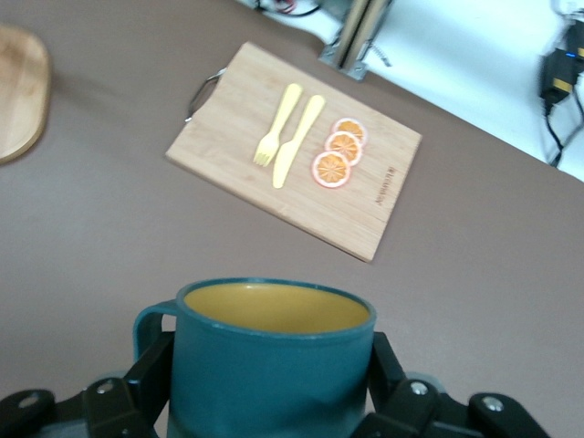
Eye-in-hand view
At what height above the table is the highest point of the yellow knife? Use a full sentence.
Measured up from the table, the highest point of the yellow knife is at 0.025 meters.
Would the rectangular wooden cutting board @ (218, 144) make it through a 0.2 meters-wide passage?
No.
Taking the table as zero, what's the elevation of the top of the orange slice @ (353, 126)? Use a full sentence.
Measured up from the table, the highest point of the orange slice @ (353, 126) is at 0.023 meters.
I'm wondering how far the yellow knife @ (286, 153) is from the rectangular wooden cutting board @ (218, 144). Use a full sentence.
distance from the rectangular wooden cutting board @ (218, 144) to the yellow knife @ (286, 153) is roughly 0.100 meters
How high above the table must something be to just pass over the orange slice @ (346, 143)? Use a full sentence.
The top of the orange slice @ (346, 143) is 0.026 meters above the table.
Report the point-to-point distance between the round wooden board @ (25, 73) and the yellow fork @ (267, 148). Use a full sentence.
The estimated distance from the yellow fork @ (267, 148) to the round wooden board @ (25, 73) is 0.358 meters.
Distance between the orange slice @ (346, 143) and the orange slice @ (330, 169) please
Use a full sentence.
The direct distance between the orange slice @ (346, 143) and the orange slice @ (330, 169) works out to 0.051 meters.
